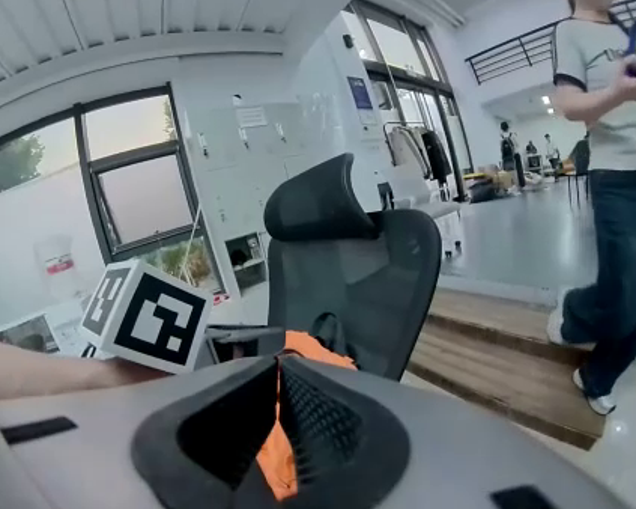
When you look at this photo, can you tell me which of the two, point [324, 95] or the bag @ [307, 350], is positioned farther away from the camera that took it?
point [324, 95]
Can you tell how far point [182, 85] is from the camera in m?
1.51
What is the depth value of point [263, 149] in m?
1.50
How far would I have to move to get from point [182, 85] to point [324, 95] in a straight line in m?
1.34
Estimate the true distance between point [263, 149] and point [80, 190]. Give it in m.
1.70
